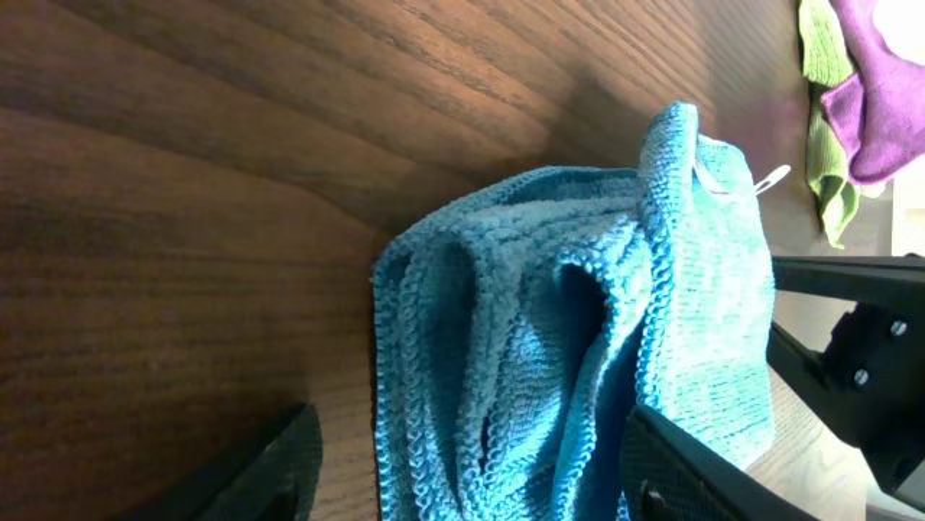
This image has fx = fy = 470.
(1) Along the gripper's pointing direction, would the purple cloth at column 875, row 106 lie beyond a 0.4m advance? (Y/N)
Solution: N
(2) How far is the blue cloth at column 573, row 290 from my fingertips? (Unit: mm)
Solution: 36
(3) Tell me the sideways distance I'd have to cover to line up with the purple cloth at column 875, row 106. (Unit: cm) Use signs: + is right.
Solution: 32.2
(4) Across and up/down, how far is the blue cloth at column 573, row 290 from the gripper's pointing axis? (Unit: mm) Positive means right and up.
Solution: 23, 24
